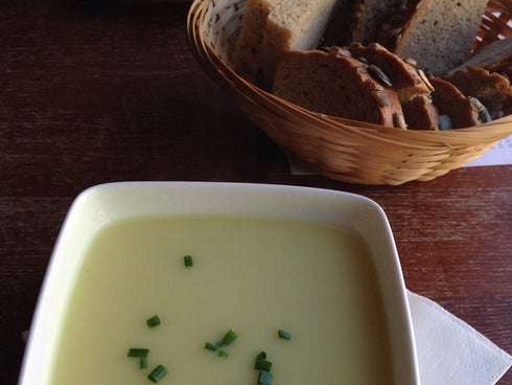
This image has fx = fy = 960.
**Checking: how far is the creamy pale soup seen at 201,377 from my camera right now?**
Around 363mm.

